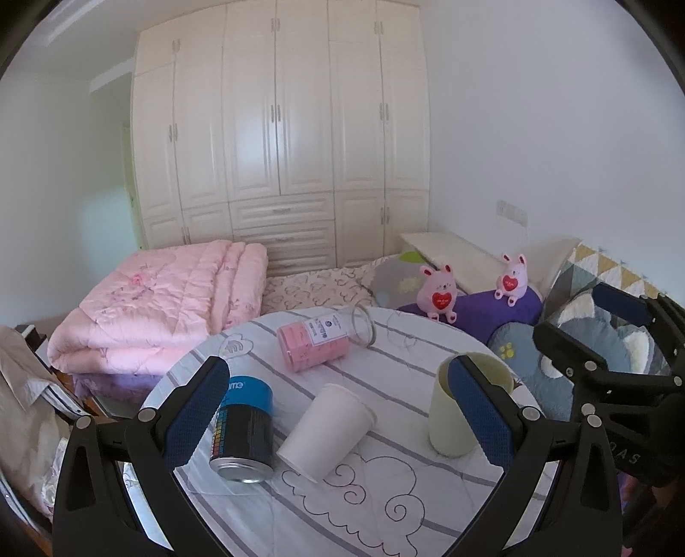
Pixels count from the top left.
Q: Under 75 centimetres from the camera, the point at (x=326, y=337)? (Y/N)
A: Y
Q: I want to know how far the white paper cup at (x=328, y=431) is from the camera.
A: approximately 21.9 centimetres
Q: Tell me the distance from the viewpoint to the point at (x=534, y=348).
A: approximately 60.2 centimetres
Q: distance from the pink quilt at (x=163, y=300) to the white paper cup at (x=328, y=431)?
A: approximately 92.4 centimetres
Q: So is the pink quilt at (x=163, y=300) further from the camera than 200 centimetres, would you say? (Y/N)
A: N
